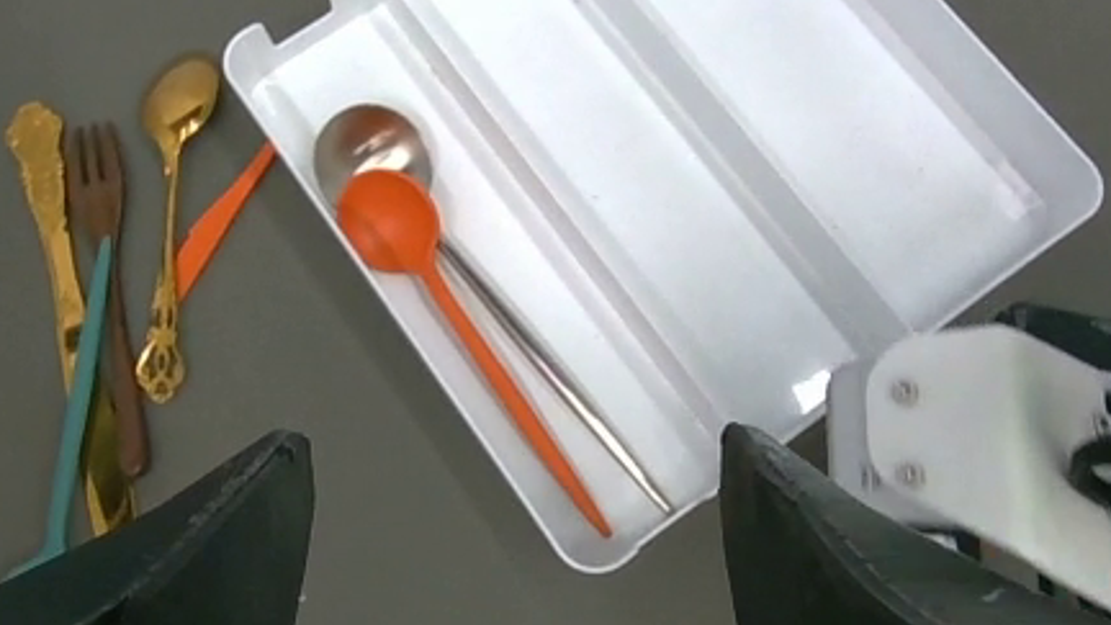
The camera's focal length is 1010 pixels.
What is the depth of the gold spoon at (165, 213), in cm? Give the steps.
Real span ≈ 15.5 cm
Edge pixels: (144, 393), (185, 58)
Apparent span = √((185 − 144)² + (393 − 58)²) = 337 px
Distance = focal length × real span ÷ apparent span = 1010 × 15.5 ÷ 337 = 46.5 cm
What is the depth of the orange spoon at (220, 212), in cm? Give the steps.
Real span ≈ 6.7 cm
Edge pixels: (177, 281), (258, 152)
Apparent span = √((258 − 177)² + (281 − 152)²) = 152 px
Distance = focal length × real span ÷ apparent span = 1010 × 6.7 ÷ 152 = 44.5 cm
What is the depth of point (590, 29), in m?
0.456
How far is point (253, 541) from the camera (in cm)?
11.6
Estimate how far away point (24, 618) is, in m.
0.079
